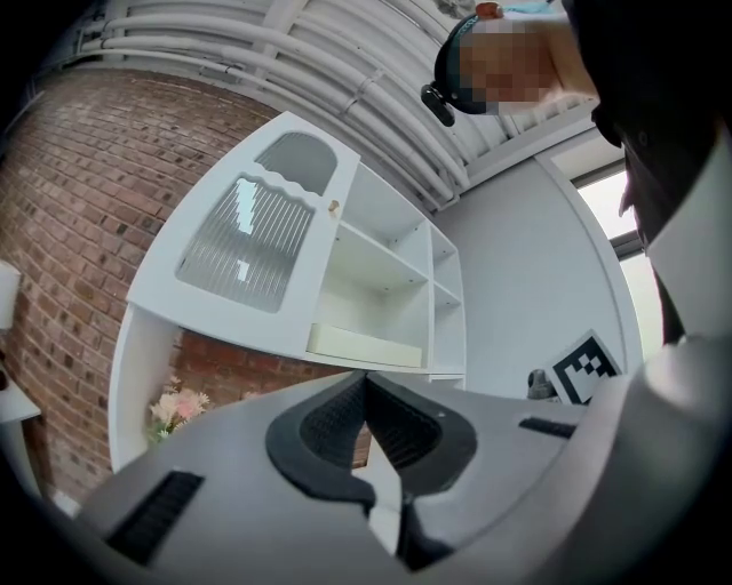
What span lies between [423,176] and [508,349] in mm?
1291

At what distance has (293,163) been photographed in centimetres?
35.5

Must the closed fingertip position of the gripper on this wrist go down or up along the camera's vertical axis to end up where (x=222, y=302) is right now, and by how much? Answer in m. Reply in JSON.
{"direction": "up", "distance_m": 0.036}

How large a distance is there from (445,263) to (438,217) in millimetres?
909

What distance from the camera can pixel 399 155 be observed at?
3.431ft

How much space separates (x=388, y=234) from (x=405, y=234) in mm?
92

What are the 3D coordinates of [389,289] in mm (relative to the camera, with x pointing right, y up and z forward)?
(102, 6, 743)

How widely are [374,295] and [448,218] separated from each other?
4.067 feet

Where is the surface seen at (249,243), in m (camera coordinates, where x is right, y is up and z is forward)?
(-0.206, 0.084, 0.267)

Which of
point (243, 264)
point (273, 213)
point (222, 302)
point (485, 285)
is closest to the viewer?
point (222, 302)

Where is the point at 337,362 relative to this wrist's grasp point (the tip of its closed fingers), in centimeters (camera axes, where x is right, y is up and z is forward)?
(-6.4, -9.0, 21.6)

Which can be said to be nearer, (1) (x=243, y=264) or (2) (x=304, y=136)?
(1) (x=243, y=264)

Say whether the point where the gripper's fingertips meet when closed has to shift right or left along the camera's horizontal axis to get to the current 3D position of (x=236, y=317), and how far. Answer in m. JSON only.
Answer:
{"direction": "left", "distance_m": 0.207}

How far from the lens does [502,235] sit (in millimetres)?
1006

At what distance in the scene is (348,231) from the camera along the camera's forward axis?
43.6 centimetres

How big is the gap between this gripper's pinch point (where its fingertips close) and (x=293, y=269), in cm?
25.4

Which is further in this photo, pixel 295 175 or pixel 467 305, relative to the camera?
pixel 467 305

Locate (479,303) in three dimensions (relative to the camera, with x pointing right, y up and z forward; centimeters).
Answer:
(75.7, -8.3, 102.3)

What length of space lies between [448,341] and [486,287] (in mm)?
555

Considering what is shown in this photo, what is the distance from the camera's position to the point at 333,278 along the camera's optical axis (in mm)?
652

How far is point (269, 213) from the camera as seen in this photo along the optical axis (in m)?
0.30

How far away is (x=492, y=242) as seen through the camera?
3.481 feet

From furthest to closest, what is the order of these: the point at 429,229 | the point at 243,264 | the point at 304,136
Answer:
1. the point at 429,229
2. the point at 304,136
3. the point at 243,264

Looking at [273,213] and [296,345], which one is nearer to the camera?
[296,345]

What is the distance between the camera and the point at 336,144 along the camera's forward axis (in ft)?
1.54

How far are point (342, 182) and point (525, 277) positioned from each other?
112.3cm

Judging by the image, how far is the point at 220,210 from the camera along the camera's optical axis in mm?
240
